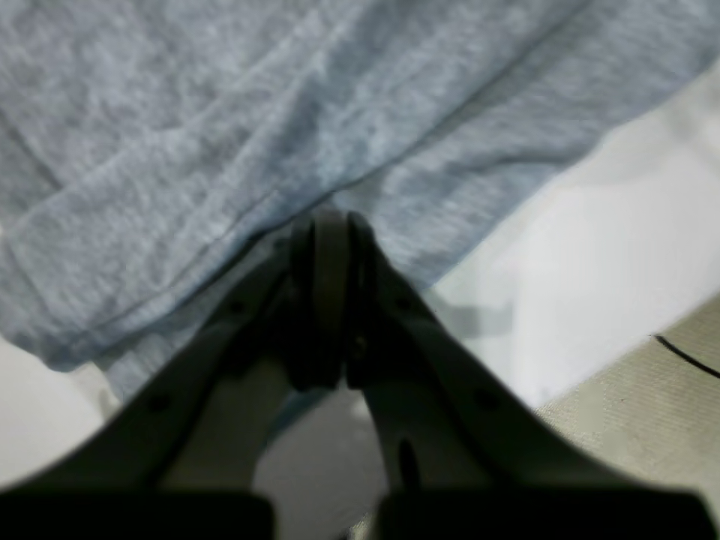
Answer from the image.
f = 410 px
### Which is at less depth: the surface at (275,288) or the t-shirt near (256,112)?
surface at (275,288)

### Out of the surface at (592,193) and the surface at (24,235), which one is the farther away?
surface at (592,193)

### What's the z-distance of the surface at (295,115) from the camera in mm? Just the number.
135

### What's the range from the camera to the surface at (393,166) in mm? Just the number.
147

### What's the as-the-crow-flies distance from the surface at (571,179) to the surface at (24,235) in mm? Just the number.
201

### distance from camera to the surface at (265,186) in mm? Just the number.
140

